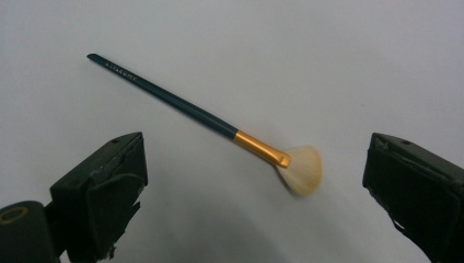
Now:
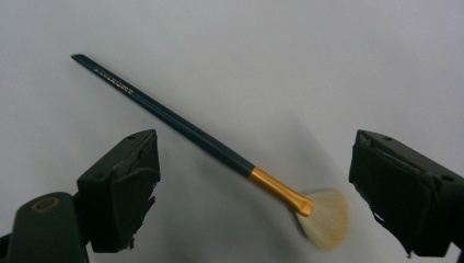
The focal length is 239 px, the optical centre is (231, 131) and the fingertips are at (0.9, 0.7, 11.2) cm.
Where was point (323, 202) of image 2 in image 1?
[299, 155]
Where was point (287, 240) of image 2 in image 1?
[271, 192]
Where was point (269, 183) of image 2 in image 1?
[252, 142]
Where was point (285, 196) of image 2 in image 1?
[265, 152]
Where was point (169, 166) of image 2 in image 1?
[170, 140]
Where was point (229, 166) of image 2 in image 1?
[218, 132]
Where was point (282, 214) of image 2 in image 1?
[266, 170]
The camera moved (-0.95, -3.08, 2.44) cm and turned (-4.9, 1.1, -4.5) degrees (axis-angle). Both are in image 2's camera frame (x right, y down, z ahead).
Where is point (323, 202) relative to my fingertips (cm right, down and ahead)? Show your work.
Same point in image 1: (299, 155)
Lens distortion: small
Corrected for the turn = (299, 155) rotated by (4.9, -1.1, 4.5) degrees = (292, 139)
Parallax in y = 139 - 202 = -63 px
Pixels from centre = 139 - 131 = 8 px
Depth = (focal length * move down - pixels from centre * move ahead) / parallax = (239 * (-3.08) - 8 * 2.44) / (-63) = (-736.12 - 19.52) / (-63) = -755.64 / (-63) = 12.0 cm
Right of the camera = (x - centre x) * depth / focal length = (323 - 231) * 12.0 / 239 = 4.6 cm
Down from the camera = (y - centre y) * depth / focal length = (202 - 131) * 12.0 / 239 = 3.6 cm
Offset = (right, down, depth) - fingertips = (4.6, 3.6, 12.0) - (0.9, 0.7, 11.2) = (3.7, 2.9, 0.8) cm
Between the fingers? no
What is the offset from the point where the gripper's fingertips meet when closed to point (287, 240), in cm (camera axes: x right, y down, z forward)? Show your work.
Same point in image 1: (271, 192)
Lens distortion: small
Corrected for the turn = (271, 192) rotated by (4.9, -1.1, 4.5) degrees = (262, 173)
Parallax in y = 173 - 240 = -67 px
Pixels from centre = 173 - 131 = 42 px
Depth = (focal length * move down - pixels from centre * move ahead) / parallax = (239 * (-3.08) - 42 * 2.44) / (-67) = (-736.12 - 102.48) / (-67) = -838.6 / (-67) = 12.5 cm
Right of the camera = (x - centre x) * depth / focal length = (287 - 231) * 12.5 / 239 = 2.9 cm
Down from the camera = (y - centre y) * depth / focal length = (240 - 131) * 12.5 / 239 = 5.7 cm
Offset = (right, down, depth) - fingertips = (2.9, 5.7, 12.5) - (0.9, 0.7, 11.2) = (2.0, 5.0, 1.3) cm
Between the fingers? no
